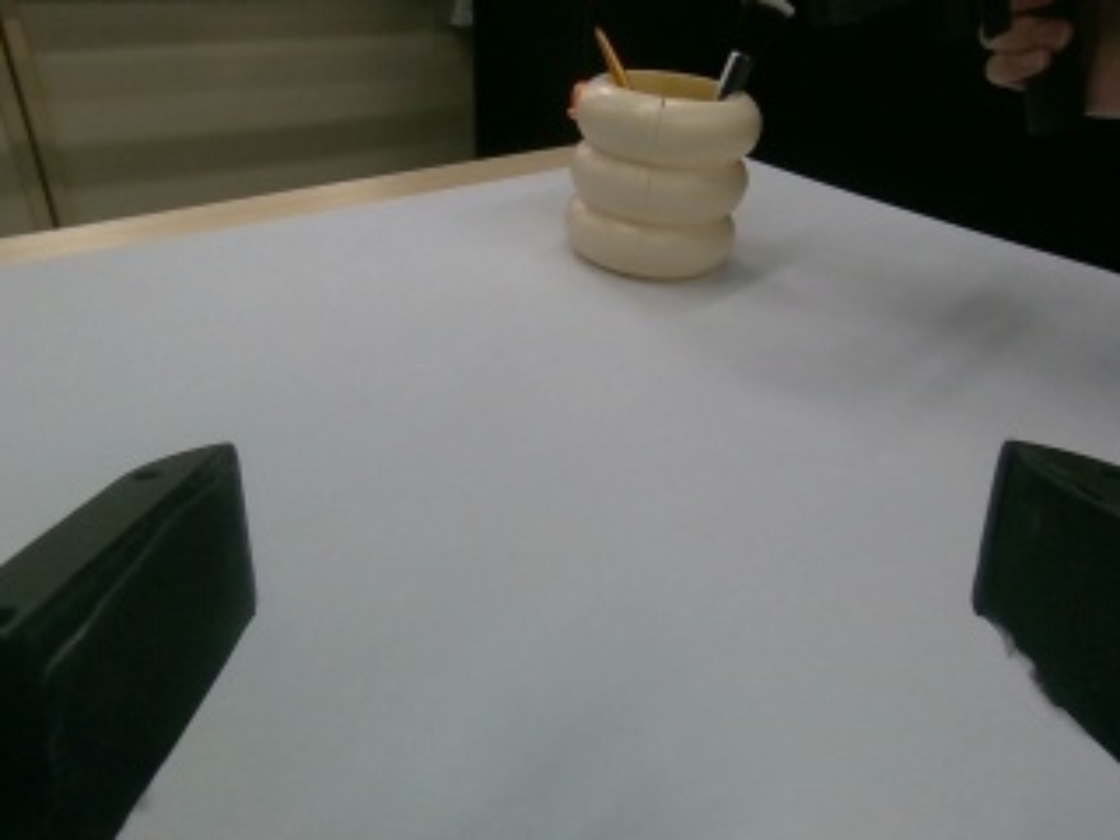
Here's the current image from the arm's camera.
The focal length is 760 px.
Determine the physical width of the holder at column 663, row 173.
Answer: About 3.9 inches
